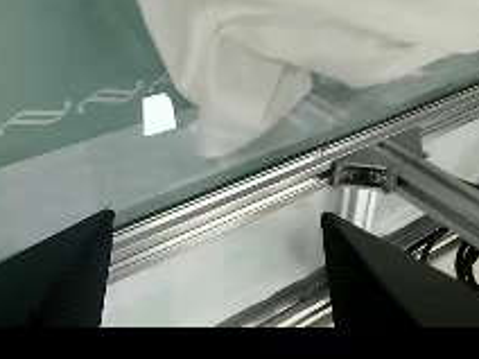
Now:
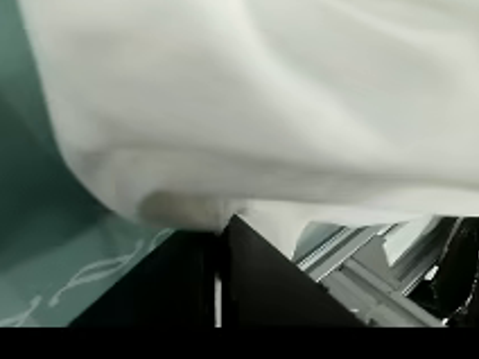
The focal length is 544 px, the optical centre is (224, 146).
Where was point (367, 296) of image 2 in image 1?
[394, 160]
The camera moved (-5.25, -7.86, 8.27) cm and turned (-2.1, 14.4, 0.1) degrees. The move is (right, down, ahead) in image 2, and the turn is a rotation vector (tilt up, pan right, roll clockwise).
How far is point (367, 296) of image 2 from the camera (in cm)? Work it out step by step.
Same point in image 1: (394, 160)
Lens distortion: small
Without the rotation = (394, 160) rotated by (2.1, -14.4, -0.1) degrees = (252, 140)
Disparity in y = 140 - 296 = -156 px
Pixels from centre = 140 - 146 = -6 px
Depth = (focal length · move down - pixels from centre · move ahead) / disparity = (544 · (-7.86) - (-6) · 8.27) / (-156) = (-4275.84 - (-49.62)) / (-156) = -4226.22 / (-156) = 27.1 cm
